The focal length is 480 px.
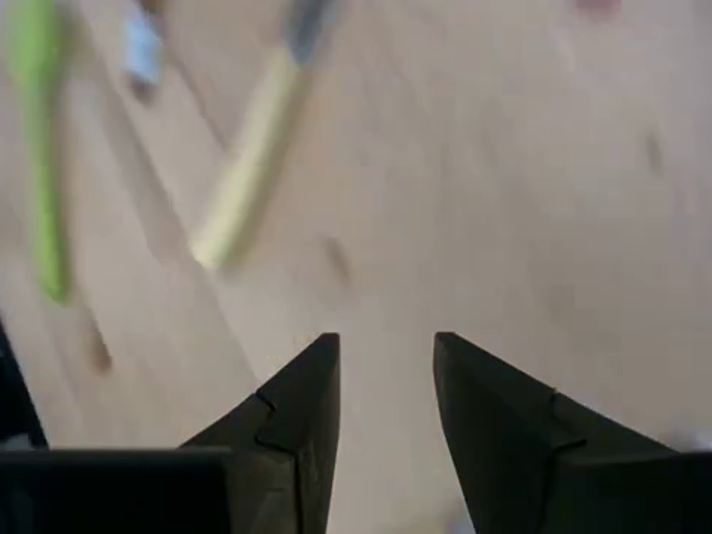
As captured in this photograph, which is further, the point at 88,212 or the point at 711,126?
the point at 88,212

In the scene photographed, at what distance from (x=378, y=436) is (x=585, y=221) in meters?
0.126

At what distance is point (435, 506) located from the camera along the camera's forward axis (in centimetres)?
20.9

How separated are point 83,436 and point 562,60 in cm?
35.1

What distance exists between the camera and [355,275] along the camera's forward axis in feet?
0.726

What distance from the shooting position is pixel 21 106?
328mm

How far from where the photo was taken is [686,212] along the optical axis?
0.544 ft

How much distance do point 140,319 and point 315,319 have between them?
0.124 meters

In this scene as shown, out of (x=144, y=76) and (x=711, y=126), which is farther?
(x=144, y=76)

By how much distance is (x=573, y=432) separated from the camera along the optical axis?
0.063m

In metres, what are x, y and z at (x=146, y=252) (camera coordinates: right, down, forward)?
(-0.125, -0.008, 0.280)

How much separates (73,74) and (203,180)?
0.133 m

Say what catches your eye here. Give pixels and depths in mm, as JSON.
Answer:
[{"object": "green spoon", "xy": [42, 134], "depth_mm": 307}, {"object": "yellow knife handle", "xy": [249, 163], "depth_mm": 242}]

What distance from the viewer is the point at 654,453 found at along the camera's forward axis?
0.190 feet

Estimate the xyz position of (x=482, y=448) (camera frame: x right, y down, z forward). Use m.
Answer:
(0.021, 0.030, 0.079)

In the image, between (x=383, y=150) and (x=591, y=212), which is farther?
(x=383, y=150)

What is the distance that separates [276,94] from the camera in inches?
9.25

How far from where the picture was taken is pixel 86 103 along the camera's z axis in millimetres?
297
